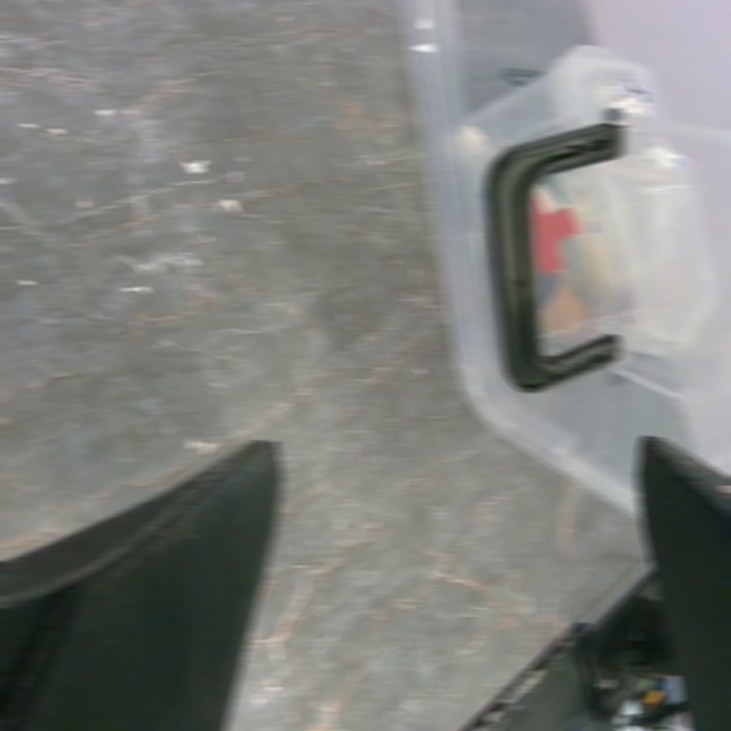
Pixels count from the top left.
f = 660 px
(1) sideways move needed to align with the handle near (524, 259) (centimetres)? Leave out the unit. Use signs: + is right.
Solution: 1.9
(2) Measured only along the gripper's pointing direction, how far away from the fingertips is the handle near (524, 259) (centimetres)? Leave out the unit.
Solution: 5.9
